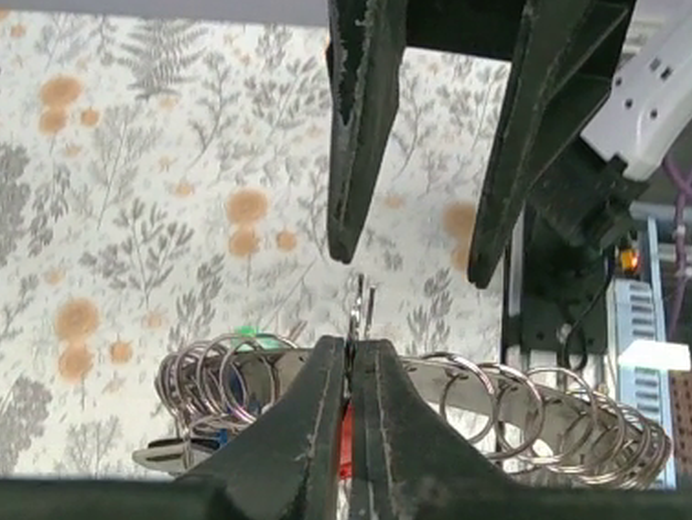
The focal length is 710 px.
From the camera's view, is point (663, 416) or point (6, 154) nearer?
point (663, 416)

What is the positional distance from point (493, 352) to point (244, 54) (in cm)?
42.6

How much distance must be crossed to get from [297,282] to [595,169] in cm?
27.1

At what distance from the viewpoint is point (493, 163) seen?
0.466ft

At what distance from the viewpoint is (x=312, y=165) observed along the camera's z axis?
697 millimetres

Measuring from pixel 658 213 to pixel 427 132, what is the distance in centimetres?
23.2

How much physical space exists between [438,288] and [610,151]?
195 millimetres

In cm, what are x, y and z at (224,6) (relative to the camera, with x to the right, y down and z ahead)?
(-14.5, -30.3, 85.3)

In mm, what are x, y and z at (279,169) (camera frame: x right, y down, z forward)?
(-65, -88, 696)

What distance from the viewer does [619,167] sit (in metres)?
0.48

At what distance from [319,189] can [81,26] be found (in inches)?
14.46

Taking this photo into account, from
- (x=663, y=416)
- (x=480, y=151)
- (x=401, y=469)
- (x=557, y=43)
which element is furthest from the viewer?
(x=480, y=151)

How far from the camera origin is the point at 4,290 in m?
0.65

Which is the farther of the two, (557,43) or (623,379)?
(623,379)

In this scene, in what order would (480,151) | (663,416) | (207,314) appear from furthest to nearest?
(480,151) > (207,314) > (663,416)

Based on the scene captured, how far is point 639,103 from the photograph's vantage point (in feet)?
1.56

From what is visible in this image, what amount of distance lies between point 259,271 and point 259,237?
3.7cm

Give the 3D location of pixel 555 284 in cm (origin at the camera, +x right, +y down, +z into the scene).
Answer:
(17.8, 2.1, 60.0)

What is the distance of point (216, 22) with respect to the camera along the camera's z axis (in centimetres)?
80.9

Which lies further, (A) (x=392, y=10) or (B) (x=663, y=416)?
(B) (x=663, y=416)

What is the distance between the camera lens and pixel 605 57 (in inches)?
7.05

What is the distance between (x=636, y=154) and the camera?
0.48 metres

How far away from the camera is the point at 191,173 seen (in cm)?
70.0
